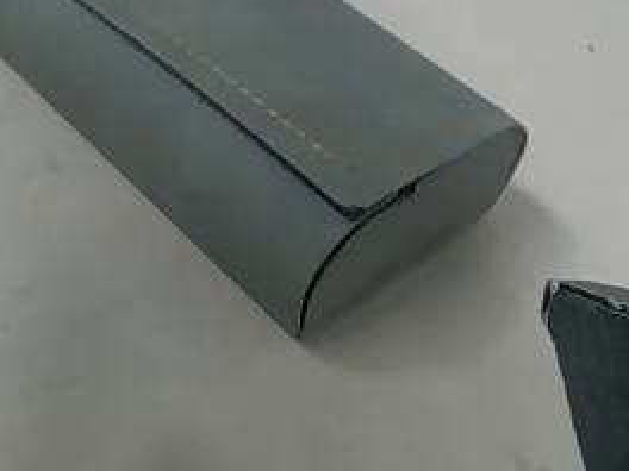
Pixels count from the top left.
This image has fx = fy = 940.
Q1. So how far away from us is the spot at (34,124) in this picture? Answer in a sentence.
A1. It's about 0.179 m away.

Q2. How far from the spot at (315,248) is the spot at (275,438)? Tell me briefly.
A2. Approximately 0.030 m.

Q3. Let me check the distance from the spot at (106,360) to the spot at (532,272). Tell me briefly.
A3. Roughly 0.079 m.

